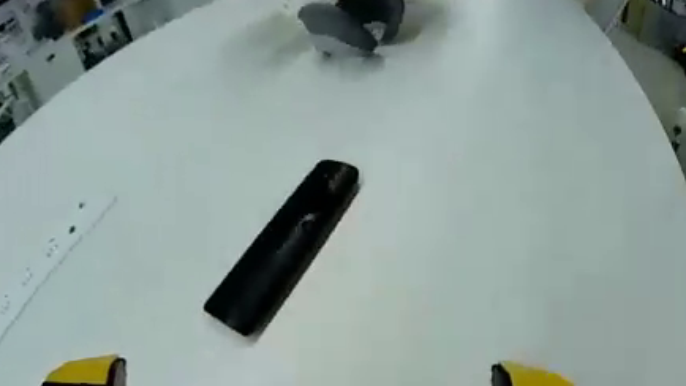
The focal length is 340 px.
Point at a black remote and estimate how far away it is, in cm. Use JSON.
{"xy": [252, 293], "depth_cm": 19.9}
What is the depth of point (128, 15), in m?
2.62
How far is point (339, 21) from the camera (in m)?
0.36
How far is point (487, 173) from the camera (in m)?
0.25
